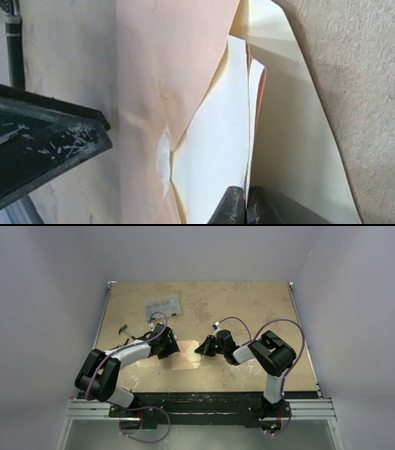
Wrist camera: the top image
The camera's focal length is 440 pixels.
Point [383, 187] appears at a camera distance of 106 millimetres.
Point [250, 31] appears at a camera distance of 143 millimetres.
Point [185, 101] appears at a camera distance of 185 millimetres.
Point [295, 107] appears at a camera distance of 129 millimetres.
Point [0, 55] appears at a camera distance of 542 millimetres.
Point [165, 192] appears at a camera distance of 212 millimetres.
